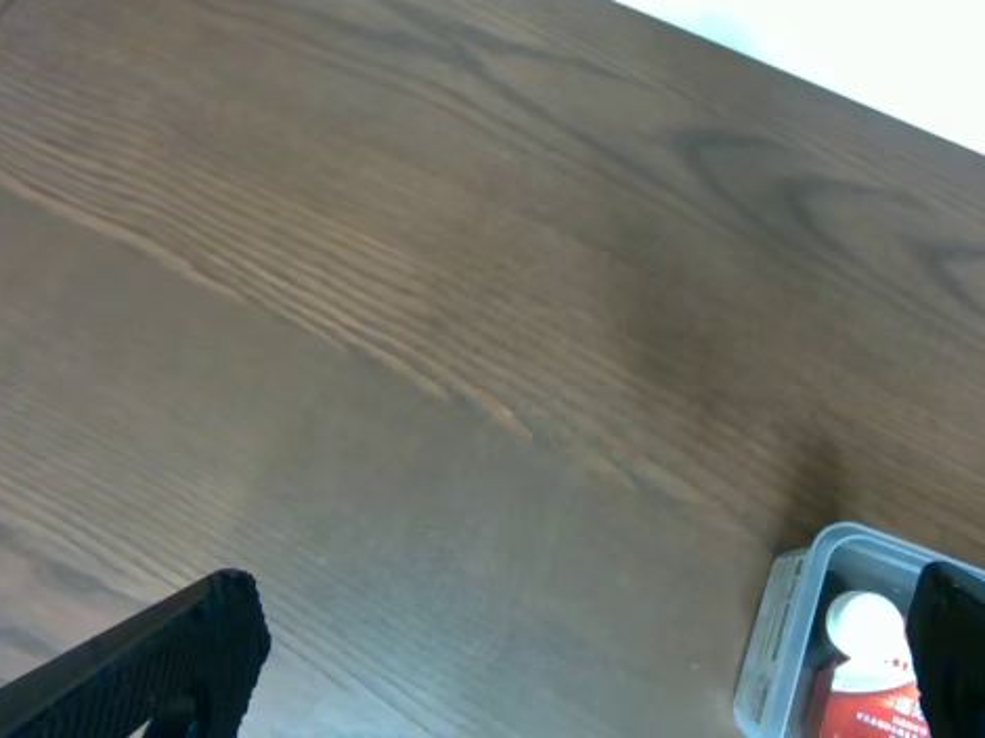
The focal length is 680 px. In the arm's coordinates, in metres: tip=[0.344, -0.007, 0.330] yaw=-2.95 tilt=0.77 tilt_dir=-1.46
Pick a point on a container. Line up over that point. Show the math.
Container: pixel (856, 558)
Going straight down, the gripper lands at: (525, 584)
Gap right in the image ≈ 0.168 m
Gap up in the image ≈ 0.014 m
Image right, in the arm's axes = (cos(yaw), sin(yaw)) = (cos(-2.95), sin(-2.95)) = (-0.982, -0.190)
Image up, in the arm's axes = (-sin(yaw), cos(yaw)) = (0.190, -0.982)
Move = gap right × image right + gap up × image up = 0.168 × (-0.982, -0.190) + 0.014 × (0.190, -0.982) = (-0.162, -0.046) m
Goal = tip + move = (0.344, -0.007) + (-0.162, -0.046) = (0.182, -0.053) m
Length of the move = √((-0.162)² + (-0.046)²) = 0.168 m
Lined up to begin with (within 0.02 m)? 0.168 ≥ 0.02, so no
